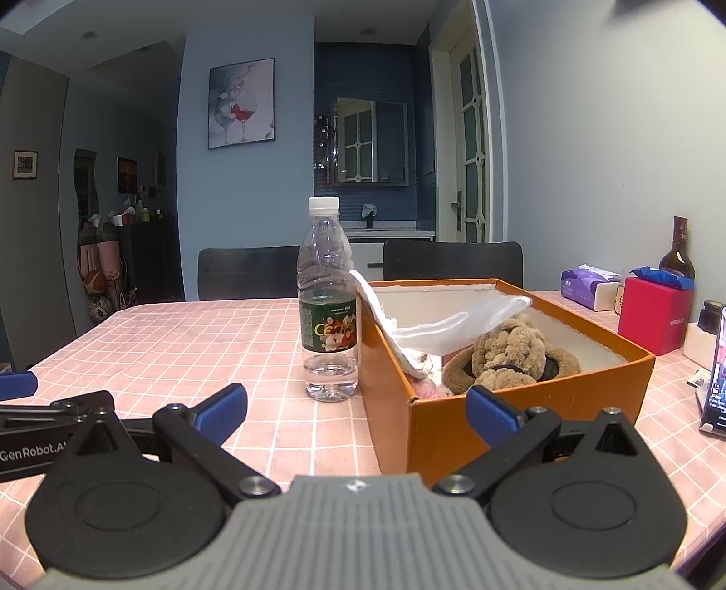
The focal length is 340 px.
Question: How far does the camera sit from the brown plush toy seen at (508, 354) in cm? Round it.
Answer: 25 cm

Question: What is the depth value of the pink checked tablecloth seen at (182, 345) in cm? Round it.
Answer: 52 cm

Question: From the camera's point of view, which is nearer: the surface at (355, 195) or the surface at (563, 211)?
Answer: The surface at (563, 211)

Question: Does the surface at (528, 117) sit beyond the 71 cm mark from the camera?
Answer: Yes

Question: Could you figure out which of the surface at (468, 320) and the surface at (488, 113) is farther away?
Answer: The surface at (488, 113)

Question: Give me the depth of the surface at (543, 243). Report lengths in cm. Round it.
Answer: 101 cm

